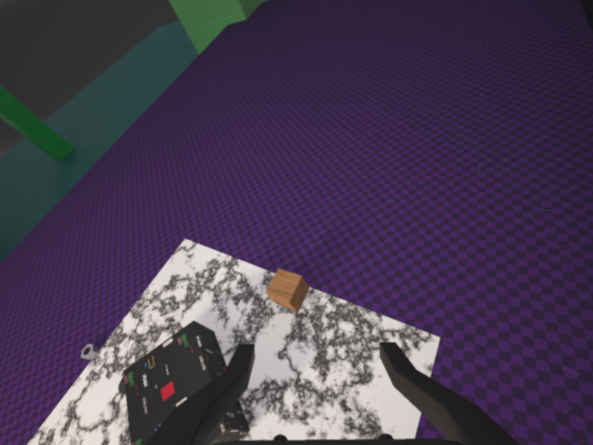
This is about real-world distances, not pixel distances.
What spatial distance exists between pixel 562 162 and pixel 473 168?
0.336 ft

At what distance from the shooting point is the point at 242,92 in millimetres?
810

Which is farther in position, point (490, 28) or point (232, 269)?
point (490, 28)

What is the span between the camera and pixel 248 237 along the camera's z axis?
47.0 centimetres

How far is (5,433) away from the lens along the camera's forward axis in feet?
1.302

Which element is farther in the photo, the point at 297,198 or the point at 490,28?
the point at 490,28

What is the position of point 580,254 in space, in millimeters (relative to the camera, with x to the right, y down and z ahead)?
(308, 35, 304)

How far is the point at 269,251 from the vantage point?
43.9 cm

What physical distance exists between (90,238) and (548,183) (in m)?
0.824

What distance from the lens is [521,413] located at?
246mm

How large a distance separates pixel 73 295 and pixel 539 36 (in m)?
1.013

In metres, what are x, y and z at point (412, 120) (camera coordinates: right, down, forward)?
(0.213, -0.188, 0.513)

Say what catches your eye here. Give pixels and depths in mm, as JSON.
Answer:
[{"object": "cube", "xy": [287, 289], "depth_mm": 348}, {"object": "nut", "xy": [89, 351], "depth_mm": 433}, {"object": "box", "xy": [176, 383], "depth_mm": 309}]

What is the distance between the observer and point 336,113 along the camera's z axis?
60.0 cm

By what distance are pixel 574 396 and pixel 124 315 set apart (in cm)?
56.2

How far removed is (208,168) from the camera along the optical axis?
0.632 meters

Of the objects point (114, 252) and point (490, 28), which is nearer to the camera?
point (114, 252)

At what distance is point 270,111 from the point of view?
0.694 meters
